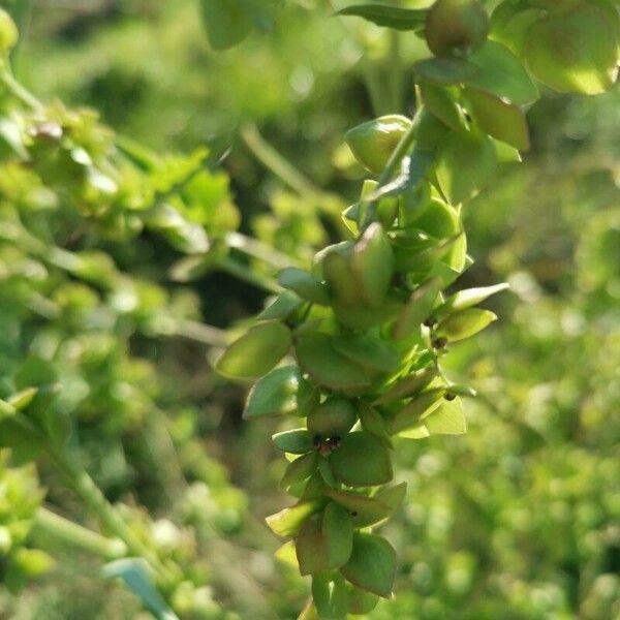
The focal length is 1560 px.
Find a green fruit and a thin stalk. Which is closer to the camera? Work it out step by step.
Green fruit: at (377, 141), depth ≈ 20.9 cm
Thin stalk: at (78, 535), depth ≈ 29.6 cm
Comparison: 20.9 < 29.6
Closer to the camera: green fruit
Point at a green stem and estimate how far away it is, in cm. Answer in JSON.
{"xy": [110, 515], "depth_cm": 29.4}
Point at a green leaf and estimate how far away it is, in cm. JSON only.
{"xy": [388, 16], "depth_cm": 20.2}
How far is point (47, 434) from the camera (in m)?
0.279
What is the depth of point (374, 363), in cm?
19.3
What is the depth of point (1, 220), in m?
0.381
